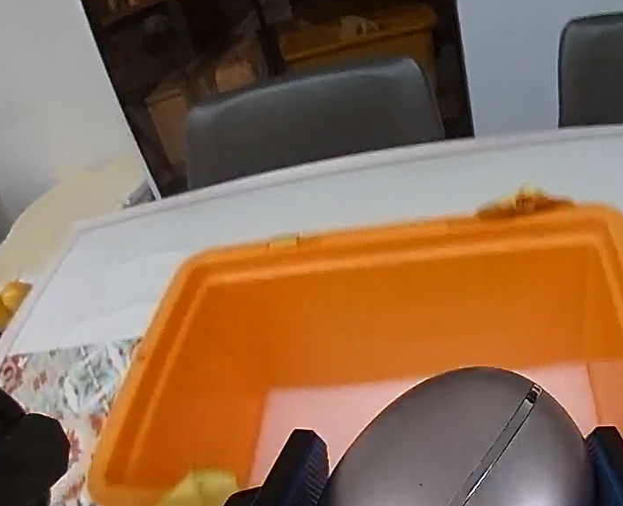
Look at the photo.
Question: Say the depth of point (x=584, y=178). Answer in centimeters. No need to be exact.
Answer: Around 56 cm.

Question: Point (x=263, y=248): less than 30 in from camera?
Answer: yes

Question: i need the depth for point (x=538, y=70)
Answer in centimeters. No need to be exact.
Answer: Around 103 cm.

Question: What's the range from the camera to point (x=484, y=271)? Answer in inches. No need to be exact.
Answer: About 13 in from the camera.

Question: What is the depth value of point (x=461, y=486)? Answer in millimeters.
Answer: It's about 85 mm away.

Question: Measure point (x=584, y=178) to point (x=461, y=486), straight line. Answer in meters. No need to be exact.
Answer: About 0.57 m, straight-line.

